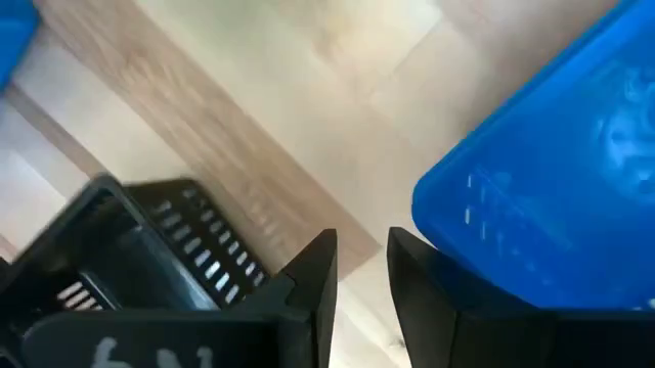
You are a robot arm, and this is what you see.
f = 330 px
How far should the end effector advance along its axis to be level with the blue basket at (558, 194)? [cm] 2.4 cm
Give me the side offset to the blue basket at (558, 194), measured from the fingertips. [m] 0.080 m to the right
